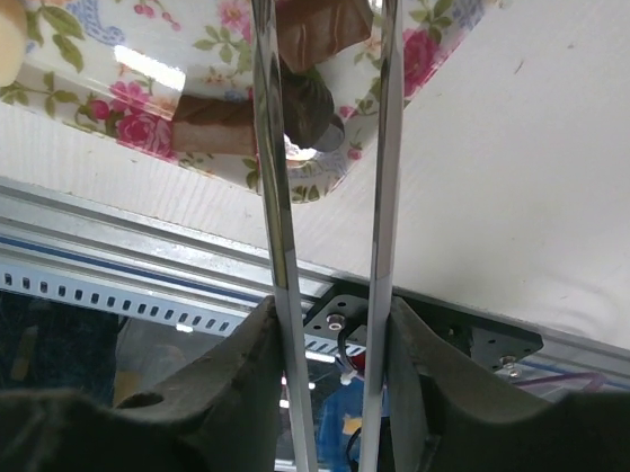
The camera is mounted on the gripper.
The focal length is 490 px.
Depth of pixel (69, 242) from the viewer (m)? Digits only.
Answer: 0.310
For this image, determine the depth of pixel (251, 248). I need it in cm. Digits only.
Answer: 30.9
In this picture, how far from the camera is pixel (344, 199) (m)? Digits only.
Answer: 0.266
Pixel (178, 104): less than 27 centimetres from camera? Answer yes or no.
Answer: yes
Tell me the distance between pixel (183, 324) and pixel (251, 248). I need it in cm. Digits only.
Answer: 12.2
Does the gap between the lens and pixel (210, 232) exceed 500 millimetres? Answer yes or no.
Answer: no
